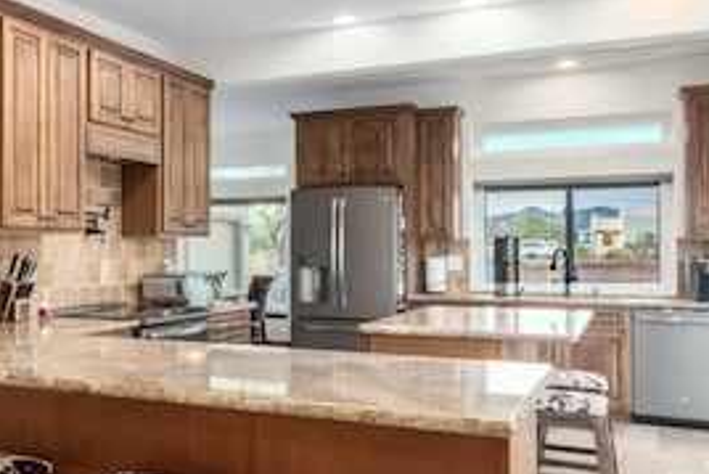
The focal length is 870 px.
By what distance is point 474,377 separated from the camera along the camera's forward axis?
2.78m

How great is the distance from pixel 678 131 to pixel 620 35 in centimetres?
228

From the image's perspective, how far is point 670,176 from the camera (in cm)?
746

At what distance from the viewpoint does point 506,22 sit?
5489 millimetres

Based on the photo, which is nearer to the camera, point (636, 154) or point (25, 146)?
point (25, 146)

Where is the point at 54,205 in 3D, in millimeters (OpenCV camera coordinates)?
(-1620, -168, 4486)

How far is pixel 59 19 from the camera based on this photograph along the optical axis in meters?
4.60

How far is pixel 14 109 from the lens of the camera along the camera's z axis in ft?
13.6

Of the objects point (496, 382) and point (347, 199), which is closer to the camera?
point (496, 382)

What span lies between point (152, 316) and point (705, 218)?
13.8 feet

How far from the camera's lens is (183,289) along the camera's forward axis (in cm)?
602

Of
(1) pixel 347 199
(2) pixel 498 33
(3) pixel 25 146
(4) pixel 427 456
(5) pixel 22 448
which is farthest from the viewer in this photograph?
(1) pixel 347 199

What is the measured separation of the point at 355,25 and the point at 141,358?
3.45 meters

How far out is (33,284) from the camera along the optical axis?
4645 mm

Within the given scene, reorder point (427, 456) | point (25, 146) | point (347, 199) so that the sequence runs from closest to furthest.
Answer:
point (427, 456)
point (25, 146)
point (347, 199)

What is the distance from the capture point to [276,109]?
882 centimetres

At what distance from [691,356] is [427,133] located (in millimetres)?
2622

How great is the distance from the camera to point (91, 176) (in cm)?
549

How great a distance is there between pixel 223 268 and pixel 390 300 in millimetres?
4410

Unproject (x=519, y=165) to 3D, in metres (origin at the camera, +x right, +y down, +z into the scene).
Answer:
(1.38, -0.63, 7.83)

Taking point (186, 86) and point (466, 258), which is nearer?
point (186, 86)

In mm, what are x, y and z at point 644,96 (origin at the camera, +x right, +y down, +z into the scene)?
(2259, -1142, 7384)

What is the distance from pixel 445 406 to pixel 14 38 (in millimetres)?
3016
